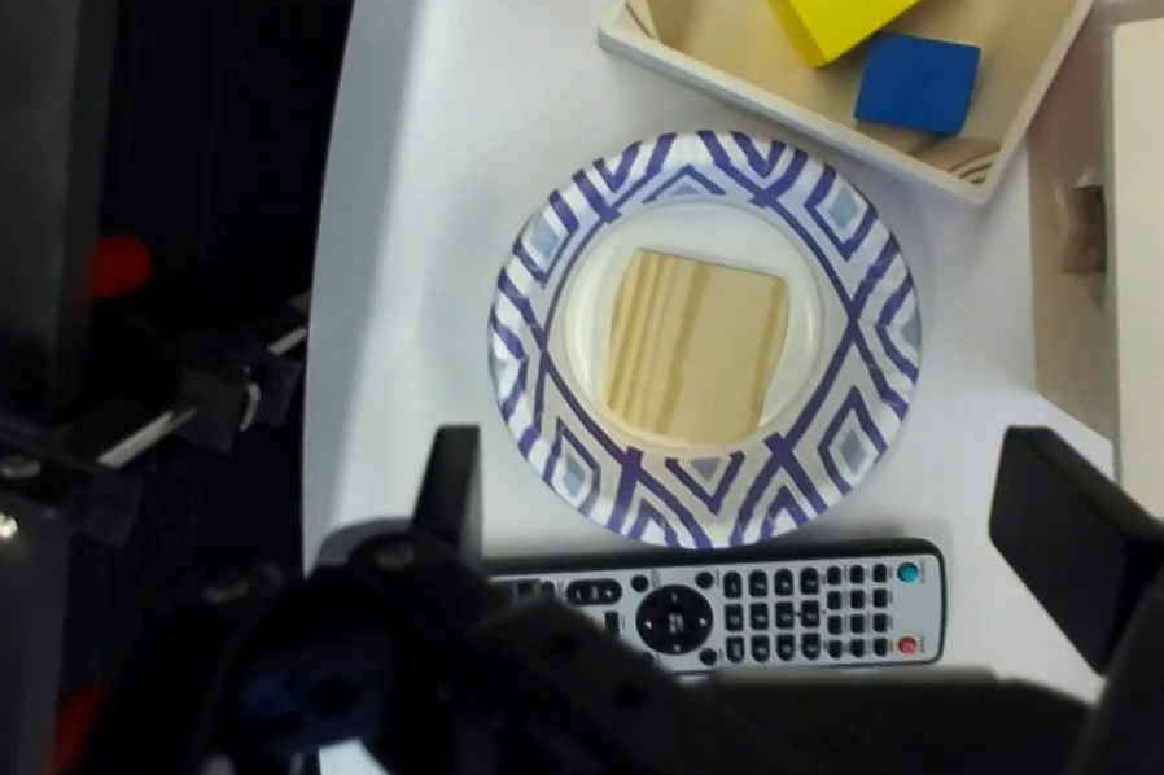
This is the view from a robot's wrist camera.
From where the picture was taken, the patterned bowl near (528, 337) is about 34.6 centimeters away.
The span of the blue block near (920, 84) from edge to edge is 3.7 centimeters.
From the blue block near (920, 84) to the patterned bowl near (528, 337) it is 16.0 centimeters.
